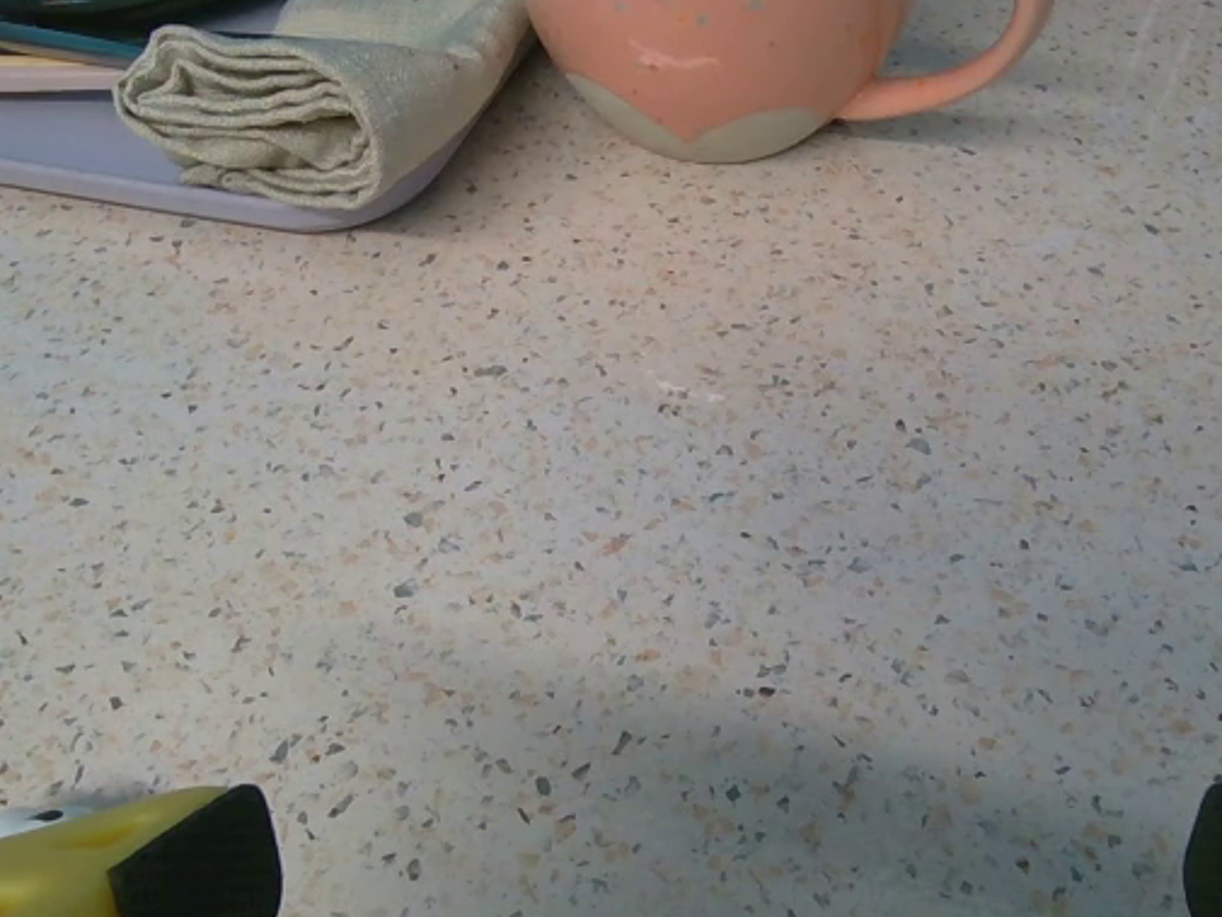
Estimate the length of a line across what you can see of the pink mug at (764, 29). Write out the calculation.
Real size ≈ 12.7 cm
Opposite edges: (538, 29), (1039, 29)
Size in pixels = 1039 − 538 = 501 px
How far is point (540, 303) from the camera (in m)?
0.240
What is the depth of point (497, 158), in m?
0.278
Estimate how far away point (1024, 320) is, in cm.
23.7
